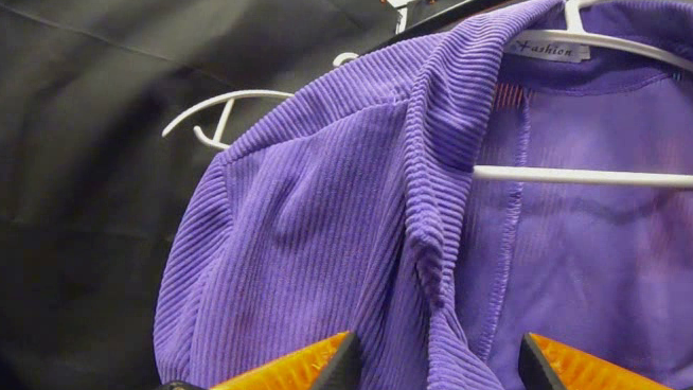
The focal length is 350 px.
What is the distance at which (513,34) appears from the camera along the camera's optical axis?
14.0cm

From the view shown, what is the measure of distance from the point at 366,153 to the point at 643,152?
0.482ft

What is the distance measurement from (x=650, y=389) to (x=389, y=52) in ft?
0.709

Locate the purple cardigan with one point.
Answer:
[362,215]

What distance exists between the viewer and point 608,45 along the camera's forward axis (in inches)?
5.12

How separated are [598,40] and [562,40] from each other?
0.022 metres

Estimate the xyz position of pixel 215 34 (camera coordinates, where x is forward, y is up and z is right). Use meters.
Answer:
(0.643, 0.385, -0.321)

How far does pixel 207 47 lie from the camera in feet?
2.086

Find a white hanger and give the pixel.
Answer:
(633, 178)

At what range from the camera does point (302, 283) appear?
0.152m

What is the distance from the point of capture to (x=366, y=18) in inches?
39.42

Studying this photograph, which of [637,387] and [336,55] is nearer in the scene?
[637,387]

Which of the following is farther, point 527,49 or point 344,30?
point 344,30

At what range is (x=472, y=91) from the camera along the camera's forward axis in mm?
135

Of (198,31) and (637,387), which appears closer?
(637,387)

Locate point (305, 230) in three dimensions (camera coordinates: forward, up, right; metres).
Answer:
(0.157, -0.019, -0.020)

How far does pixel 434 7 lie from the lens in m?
1.009

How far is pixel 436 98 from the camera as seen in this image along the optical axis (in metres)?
0.140

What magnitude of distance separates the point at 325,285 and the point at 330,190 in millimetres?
49
